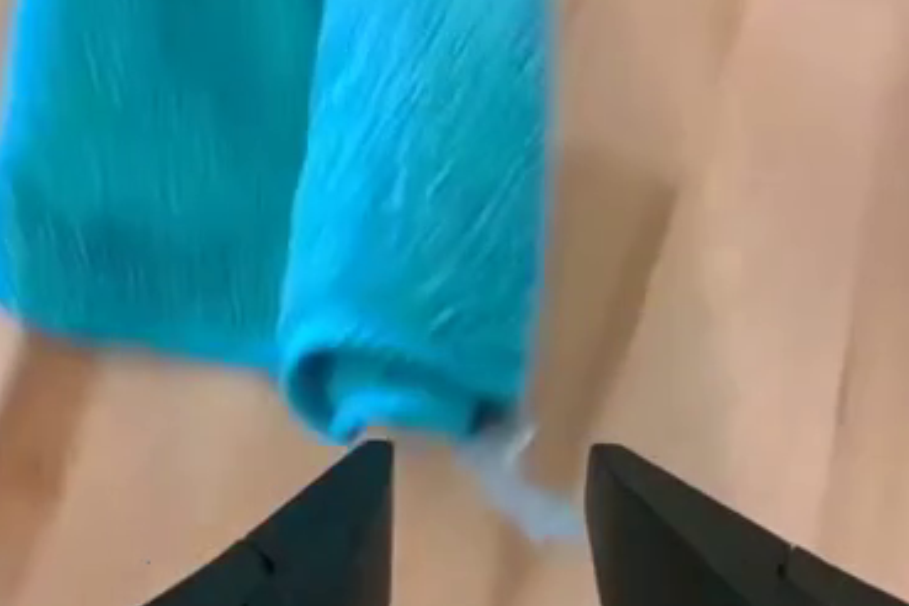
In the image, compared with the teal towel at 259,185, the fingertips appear lower.
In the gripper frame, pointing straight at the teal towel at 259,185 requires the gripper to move up.
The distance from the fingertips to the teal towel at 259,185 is 7.8 centimeters.
